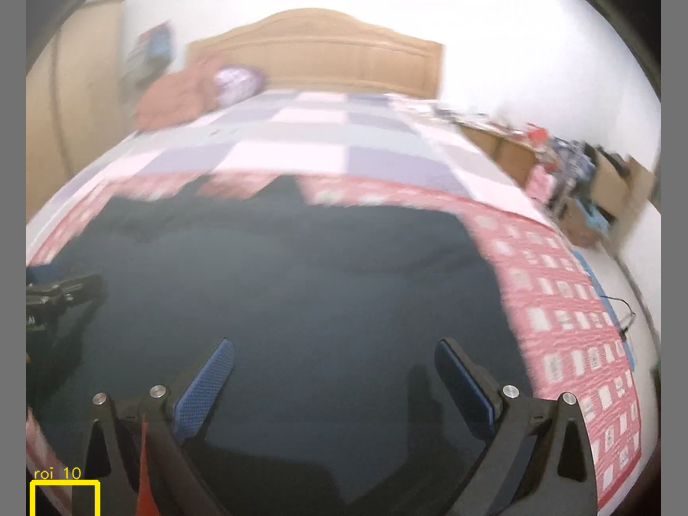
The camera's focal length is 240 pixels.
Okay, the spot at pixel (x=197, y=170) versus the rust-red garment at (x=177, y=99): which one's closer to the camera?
spot at pixel (x=197, y=170)
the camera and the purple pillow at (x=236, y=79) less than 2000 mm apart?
Yep.
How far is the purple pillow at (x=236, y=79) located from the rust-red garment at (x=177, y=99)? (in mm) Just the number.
391
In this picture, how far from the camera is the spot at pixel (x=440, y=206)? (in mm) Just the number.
440
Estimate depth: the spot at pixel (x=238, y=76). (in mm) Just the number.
1071
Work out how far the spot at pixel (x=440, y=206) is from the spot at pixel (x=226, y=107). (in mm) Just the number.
1373
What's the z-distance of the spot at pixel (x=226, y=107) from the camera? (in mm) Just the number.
1109
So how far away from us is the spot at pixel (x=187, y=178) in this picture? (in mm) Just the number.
468
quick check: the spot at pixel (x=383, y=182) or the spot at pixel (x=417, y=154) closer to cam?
spot at pixel (x=383, y=182)
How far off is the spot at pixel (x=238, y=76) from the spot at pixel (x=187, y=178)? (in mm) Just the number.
1180
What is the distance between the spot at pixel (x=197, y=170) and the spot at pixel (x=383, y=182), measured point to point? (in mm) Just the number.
454
